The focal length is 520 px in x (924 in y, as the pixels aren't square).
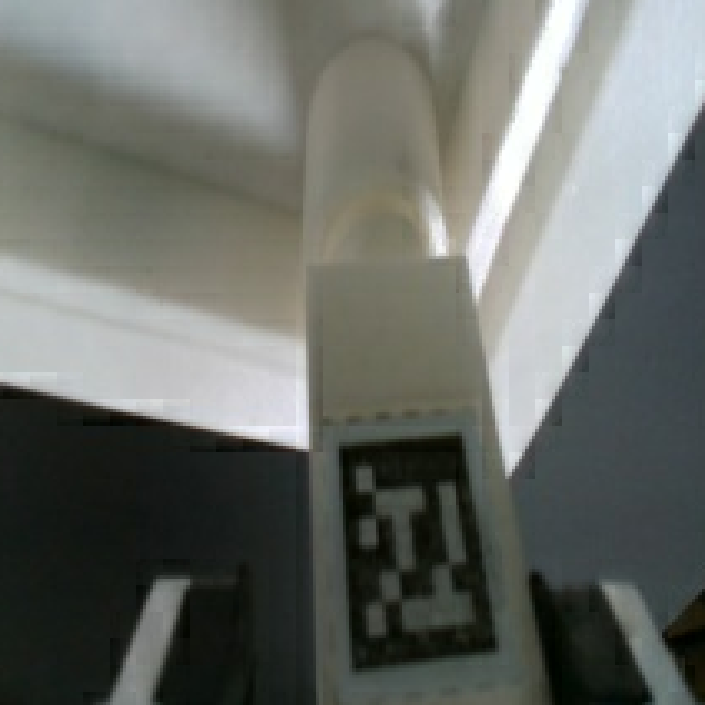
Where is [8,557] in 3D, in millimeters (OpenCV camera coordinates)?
(-151, 51, 232)

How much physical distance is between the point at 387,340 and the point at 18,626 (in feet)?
0.867

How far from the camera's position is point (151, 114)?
12.9 cm

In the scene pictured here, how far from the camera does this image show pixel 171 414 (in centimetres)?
13.9

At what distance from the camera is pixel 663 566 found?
0.788ft

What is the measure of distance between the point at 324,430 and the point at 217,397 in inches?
2.71

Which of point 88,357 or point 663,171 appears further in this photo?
point 88,357

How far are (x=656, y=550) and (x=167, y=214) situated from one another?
0.717 ft

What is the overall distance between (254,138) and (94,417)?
3.86 inches

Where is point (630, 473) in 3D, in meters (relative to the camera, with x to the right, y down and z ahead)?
(0.109, 0.027, 0.206)

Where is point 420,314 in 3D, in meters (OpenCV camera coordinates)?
(0.011, -0.003, 0.083)

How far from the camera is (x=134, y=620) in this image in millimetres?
261

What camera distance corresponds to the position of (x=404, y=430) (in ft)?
0.250

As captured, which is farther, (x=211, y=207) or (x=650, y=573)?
(x=650, y=573)

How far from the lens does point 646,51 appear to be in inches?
3.80

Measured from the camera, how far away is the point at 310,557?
0.236 meters

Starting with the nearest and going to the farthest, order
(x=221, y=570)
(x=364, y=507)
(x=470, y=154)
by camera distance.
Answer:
(x=364, y=507), (x=470, y=154), (x=221, y=570)

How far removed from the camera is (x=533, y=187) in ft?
0.366

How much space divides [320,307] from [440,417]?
0.069 feet

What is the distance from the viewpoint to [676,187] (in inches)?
5.71

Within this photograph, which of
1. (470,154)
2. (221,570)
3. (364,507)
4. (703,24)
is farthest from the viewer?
(221,570)

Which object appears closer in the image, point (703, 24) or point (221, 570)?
point (703, 24)

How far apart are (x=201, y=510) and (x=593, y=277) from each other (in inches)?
6.25
